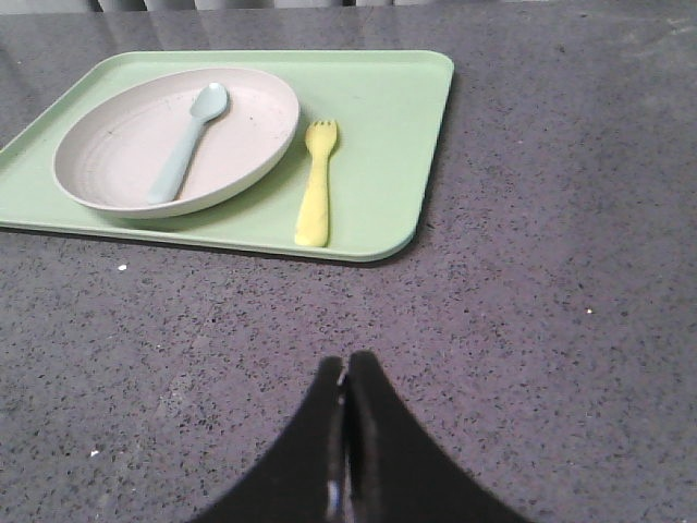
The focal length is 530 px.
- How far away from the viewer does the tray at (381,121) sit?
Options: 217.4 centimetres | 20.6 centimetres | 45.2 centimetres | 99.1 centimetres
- 45.2 centimetres
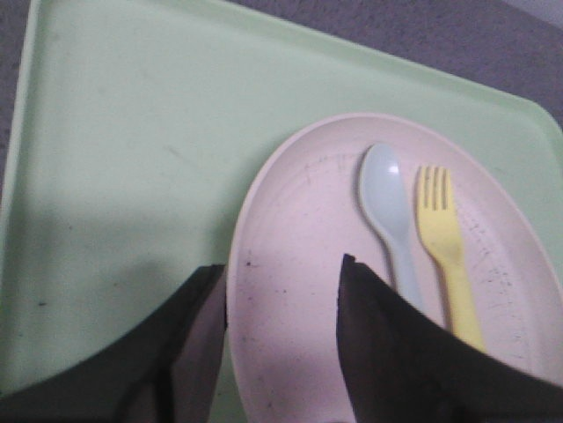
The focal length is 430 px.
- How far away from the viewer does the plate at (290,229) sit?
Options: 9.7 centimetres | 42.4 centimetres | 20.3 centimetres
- 20.3 centimetres
